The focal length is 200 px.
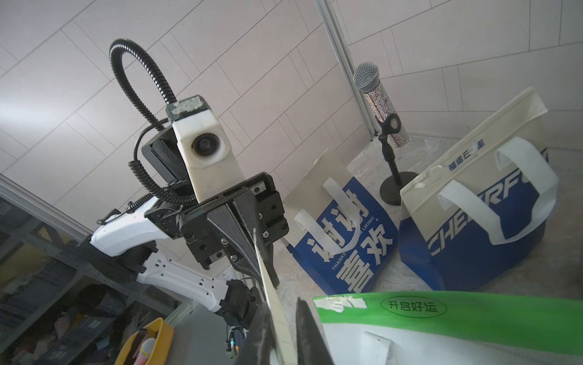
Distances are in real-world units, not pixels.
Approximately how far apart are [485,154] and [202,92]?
2.305 feet

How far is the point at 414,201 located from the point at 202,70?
67.8 cm

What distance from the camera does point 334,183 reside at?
42.8cm

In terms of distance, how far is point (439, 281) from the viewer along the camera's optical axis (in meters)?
0.335

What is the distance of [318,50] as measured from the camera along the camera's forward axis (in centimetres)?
72.7

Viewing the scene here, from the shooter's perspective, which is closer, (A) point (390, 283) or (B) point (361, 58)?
(A) point (390, 283)

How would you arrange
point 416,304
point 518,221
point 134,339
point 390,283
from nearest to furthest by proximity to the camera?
point 416,304
point 518,221
point 390,283
point 134,339

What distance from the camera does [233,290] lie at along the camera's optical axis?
20.27 inches

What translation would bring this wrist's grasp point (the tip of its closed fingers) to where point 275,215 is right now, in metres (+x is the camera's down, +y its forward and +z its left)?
(-0.027, 0.135, 0.009)

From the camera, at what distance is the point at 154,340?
0.706m

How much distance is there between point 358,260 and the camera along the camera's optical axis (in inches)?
17.02

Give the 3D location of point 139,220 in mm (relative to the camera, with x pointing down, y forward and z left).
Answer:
(38, 316, 222)

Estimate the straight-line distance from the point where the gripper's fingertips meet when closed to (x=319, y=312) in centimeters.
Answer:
16.3

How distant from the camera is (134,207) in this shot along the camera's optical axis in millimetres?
338

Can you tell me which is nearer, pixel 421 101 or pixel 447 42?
pixel 447 42

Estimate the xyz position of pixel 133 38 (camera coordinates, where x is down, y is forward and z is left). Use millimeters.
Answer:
(-401, 567, 414)

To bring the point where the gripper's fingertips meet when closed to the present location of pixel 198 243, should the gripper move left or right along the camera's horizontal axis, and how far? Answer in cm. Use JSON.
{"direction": "left", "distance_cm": 8.9}

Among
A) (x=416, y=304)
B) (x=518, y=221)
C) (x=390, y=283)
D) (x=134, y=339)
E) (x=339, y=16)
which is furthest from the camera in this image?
(x=134, y=339)

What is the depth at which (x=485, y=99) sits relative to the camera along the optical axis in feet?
1.587

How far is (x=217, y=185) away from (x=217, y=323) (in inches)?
24.43

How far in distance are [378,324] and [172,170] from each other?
0.283 metres

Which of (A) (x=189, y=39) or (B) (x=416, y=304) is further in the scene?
(A) (x=189, y=39)

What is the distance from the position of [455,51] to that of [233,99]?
2.000 ft

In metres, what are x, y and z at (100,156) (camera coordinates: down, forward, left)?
(-0.103, 0.609, 0.545)

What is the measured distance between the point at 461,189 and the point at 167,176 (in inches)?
15.21

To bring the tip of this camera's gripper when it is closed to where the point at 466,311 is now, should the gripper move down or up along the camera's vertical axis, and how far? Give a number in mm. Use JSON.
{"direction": "down", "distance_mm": 36}

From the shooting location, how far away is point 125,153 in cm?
62.8
